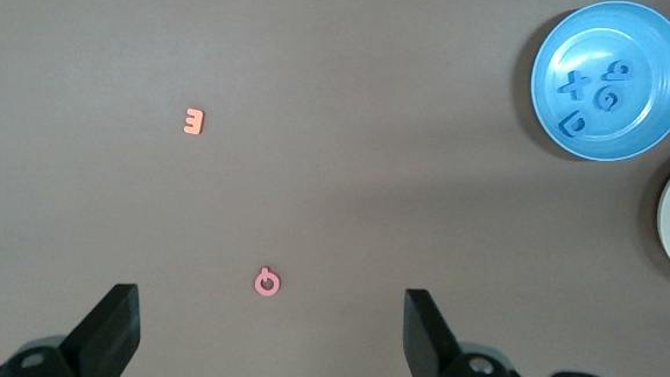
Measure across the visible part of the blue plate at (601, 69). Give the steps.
Real span ≈ 19.6 cm
Edge pixels: (600, 2), (600, 160)
Span in pixels = 160 - 2 = 158 px
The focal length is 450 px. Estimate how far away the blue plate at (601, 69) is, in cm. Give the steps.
Depth = focal length × real span / span in pixels = 450 × 19.6 / 158 = 55.8 cm
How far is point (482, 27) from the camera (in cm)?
57.7
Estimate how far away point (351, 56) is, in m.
0.583
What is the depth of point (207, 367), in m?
0.628
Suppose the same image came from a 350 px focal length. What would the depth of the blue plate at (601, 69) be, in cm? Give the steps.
Depth = focal length × real span / span in pixels = 350 × 19.6 / 158 = 43.4 cm
